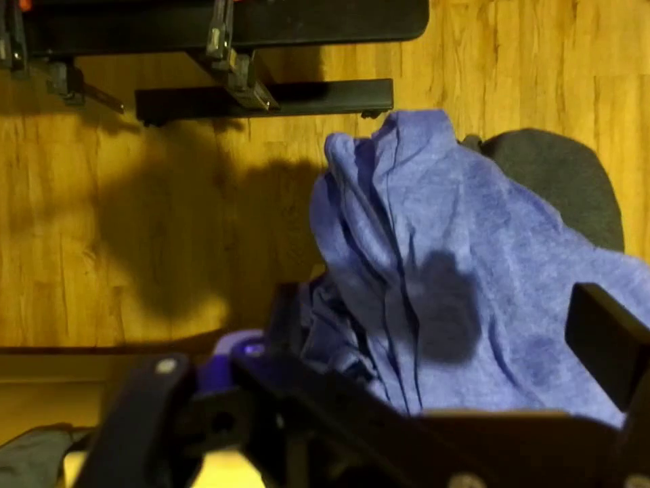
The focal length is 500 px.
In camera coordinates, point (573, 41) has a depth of 1.20 m.
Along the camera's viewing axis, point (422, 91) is 1.23 m out.
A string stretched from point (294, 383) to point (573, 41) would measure 1.37 m.
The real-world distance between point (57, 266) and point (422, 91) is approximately 1.03 m.
